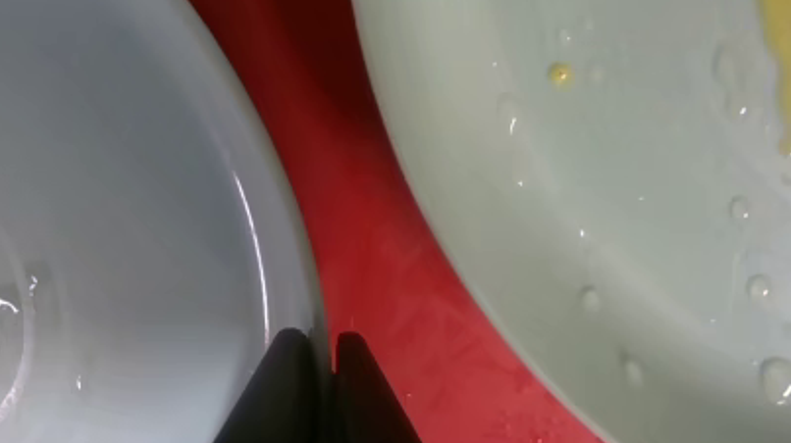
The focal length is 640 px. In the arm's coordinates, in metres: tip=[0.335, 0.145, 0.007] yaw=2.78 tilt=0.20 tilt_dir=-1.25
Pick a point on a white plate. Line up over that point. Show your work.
White plate: pixel (2, 257)
Where the gripper would land: (326, 319)
Gap right in the picture ≈ -0.058 m
Gap up in the picture ≈ 0.007 m
Picture right, in the arm's axes = (cos(yaw), sin(yaw)) = (cos(2.78), sin(2.78)) = (-0.935, 0.354)
Picture up, in the arm's axes = (-sin(yaw), cos(yaw)) = (-0.354, -0.935)
Move = gap right × picture right + gap up × picture up = -0.058 × (-0.935, 0.354) + 0.007 × (-0.354, -0.935) = (0.052, -0.027) m
New position = tip + move = (0.335, 0.145) + (0.052, -0.027) = (0.387, 0.118) m
Length of the move = √(0.052² + (-0.027)²) = 0.059 m
Already lined up (within 0.02 m)? 0.059 ≥ 0.02, so no
